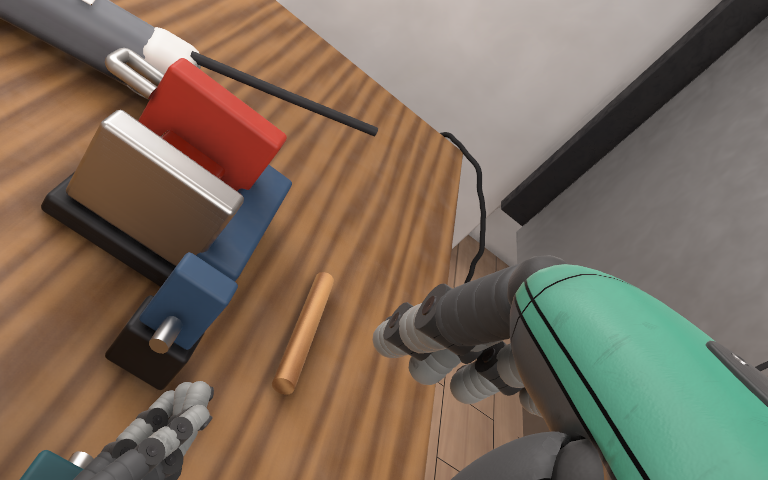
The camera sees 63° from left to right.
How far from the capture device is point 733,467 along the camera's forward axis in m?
0.076

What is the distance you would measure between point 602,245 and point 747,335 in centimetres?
58.7

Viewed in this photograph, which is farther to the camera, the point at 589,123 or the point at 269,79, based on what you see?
the point at 589,123

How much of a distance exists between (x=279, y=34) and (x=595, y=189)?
3.673 ft

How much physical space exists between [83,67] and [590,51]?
1.719 m

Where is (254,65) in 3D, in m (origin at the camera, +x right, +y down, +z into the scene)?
(-0.215, -0.290, 1.037)

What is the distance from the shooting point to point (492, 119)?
224.5cm

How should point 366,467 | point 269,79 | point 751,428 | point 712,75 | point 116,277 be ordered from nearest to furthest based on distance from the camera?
point 751,428 < point 116,277 < point 366,467 < point 269,79 < point 712,75

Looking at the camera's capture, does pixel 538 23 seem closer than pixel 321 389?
No

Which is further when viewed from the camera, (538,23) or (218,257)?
(538,23)

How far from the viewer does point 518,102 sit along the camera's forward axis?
7.204ft

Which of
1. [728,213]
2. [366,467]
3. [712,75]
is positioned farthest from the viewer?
[712,75]

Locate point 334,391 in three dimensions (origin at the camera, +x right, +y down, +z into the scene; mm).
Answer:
(-55, 167, 689)

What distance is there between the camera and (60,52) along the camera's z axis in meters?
0.757

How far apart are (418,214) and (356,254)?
222mm

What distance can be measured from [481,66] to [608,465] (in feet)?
7.133

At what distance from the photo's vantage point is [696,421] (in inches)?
3.28

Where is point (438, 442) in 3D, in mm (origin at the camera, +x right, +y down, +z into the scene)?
(162, 604, 1862)

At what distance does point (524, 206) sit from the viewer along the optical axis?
7.193ft

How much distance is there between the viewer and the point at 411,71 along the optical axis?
7.200 ft

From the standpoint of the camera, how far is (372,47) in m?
2.169

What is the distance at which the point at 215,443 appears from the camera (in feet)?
1.836

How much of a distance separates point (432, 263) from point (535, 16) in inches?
53.21
